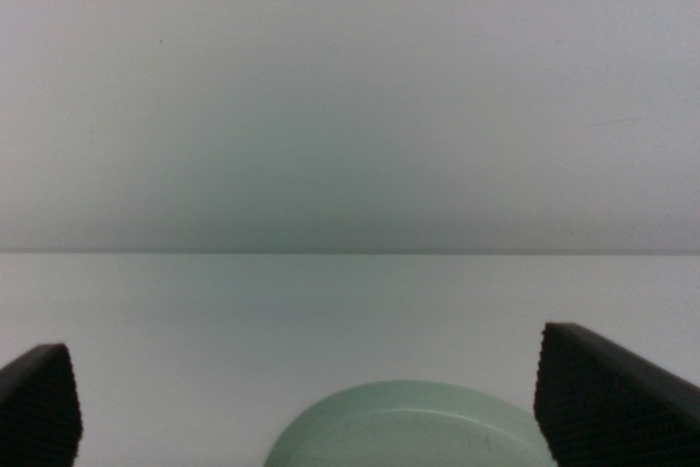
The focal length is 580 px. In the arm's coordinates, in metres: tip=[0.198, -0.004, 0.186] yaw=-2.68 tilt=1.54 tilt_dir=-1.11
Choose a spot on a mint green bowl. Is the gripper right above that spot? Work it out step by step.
Mint green bowl: pixel (393, 423)
Going straight down, the gripper lands: below the image
Gap right in the image ≈ 0.069 m
Gap up in the image ≈ 0.224 m
Image right, in the arm's axes = (cos(yaw), sin(yaw)) = (cos(-2.68), sin(-2.68)) = (-0.895, -0.445)
Image up, in the arm's axes = (-sin(yaw), cos(yaw)) = (0.445, -0.895)
Move = gap right · image right + gap up · image up = 0.069 · (-0.895, -0.445) + 0.224 · (0.445, -0.895) = (0.038, -0.231) m
Target = tip + move = (0.198, -0.004) + (0.038, -0.231) = (0.236, -0.235) m
Distance to move = √(0.038² + (-0.231)²) = 0.234 m
Lined up (within 0.02 m)? 0.234 ≥ 0.02, so no
